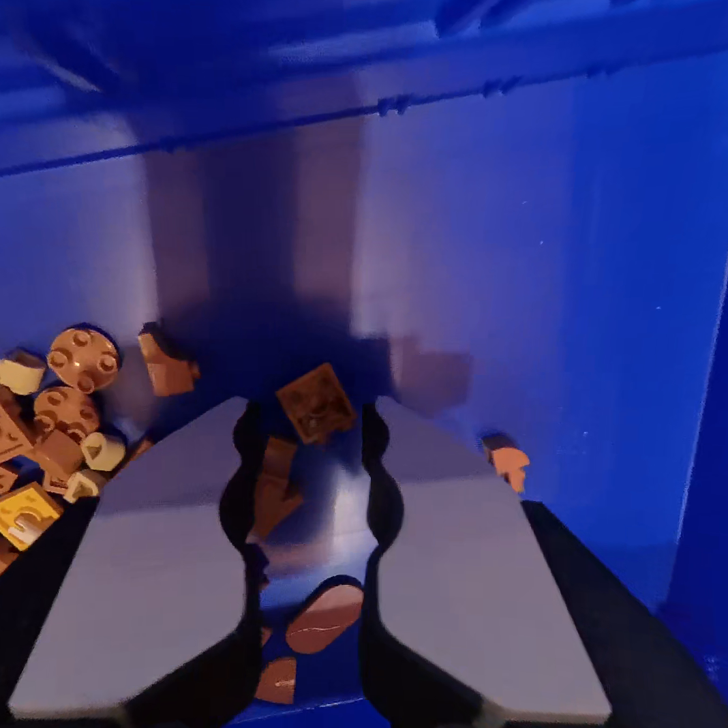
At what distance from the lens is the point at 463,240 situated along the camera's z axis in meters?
0.142

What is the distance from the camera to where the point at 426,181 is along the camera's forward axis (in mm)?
136

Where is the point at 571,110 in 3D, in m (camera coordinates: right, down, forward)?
(0.044, -0.054, 0.138)

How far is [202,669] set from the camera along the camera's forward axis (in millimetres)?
61

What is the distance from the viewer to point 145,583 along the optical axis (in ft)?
0.233

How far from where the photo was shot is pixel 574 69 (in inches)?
4.99

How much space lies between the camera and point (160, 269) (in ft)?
0.425

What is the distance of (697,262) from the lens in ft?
0.508

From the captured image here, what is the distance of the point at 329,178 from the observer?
0.132m

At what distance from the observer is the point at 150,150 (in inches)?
4.81

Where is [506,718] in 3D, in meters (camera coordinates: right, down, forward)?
(0.016, 0.041, 0.059)

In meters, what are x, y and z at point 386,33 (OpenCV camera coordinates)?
(0.002, -0.041, 0.078)
